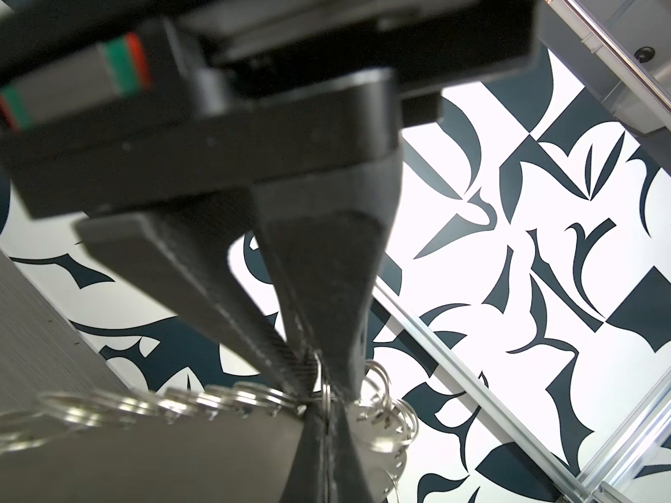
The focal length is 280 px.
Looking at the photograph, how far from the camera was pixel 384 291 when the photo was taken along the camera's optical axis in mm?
498

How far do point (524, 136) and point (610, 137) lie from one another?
16.2 centimetres

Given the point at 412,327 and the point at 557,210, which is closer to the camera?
the point at 412,327

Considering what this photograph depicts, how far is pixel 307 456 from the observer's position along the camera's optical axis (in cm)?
6.7

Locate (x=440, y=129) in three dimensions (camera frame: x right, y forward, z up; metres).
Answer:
(0.195, 0.536, 0.213)

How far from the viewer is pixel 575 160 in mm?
544

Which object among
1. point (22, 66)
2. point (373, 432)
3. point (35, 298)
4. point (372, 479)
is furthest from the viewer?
point (35, 298)

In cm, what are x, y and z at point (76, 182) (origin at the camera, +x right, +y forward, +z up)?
(-4.3, 4.5, 1.1)

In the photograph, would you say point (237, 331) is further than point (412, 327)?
No

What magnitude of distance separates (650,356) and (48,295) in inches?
43.62

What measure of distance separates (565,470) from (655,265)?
39.0cm

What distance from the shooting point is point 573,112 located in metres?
0.546

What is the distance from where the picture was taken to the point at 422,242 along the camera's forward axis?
53.2 cm

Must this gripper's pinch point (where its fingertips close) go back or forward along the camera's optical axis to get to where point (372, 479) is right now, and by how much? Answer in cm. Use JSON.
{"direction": "back", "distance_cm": 3.3}

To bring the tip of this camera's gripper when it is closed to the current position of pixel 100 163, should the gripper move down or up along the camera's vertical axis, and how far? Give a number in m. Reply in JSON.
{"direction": "up", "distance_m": 0.065}

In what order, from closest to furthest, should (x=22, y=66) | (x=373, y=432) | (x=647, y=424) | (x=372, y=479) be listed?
(x=22, y=66), (x=372, y=479), (x=373, y=432), (x=647, y=424)

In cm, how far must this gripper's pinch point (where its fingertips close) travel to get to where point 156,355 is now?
52.9

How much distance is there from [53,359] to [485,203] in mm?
736

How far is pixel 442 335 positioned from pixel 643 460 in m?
0.390

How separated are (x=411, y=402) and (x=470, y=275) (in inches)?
9.72

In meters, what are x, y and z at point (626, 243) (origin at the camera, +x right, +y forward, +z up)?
(0.543, 0.545, 0.014)

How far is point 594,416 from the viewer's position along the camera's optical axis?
536 millimetres

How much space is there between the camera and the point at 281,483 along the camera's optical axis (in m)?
0.130

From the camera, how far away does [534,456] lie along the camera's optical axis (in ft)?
1.648

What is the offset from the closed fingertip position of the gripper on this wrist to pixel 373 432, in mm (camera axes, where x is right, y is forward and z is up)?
(23, 46, -33)

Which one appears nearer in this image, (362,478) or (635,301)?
(362,478)

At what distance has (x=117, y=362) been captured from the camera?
1.606 ft
